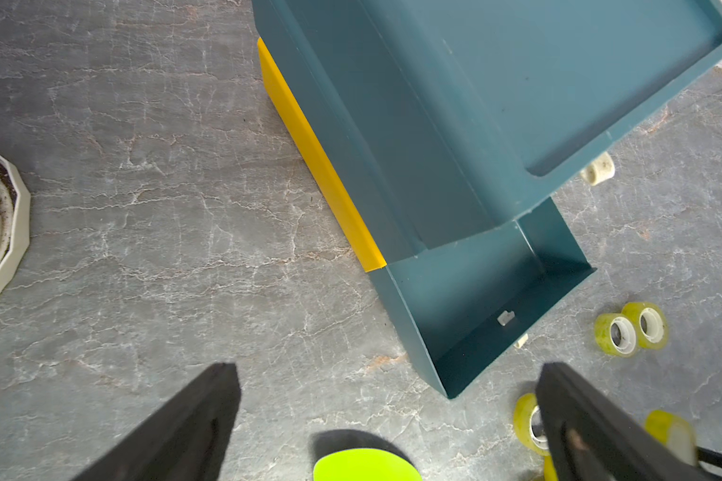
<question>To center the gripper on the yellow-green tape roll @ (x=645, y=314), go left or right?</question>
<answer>Right</answer>
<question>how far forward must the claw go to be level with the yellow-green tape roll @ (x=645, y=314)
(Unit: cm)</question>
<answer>Around 21.6 centimeters</answer>
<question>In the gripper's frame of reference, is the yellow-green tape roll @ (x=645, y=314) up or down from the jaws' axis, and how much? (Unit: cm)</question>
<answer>19.7 centimeters down</answer>
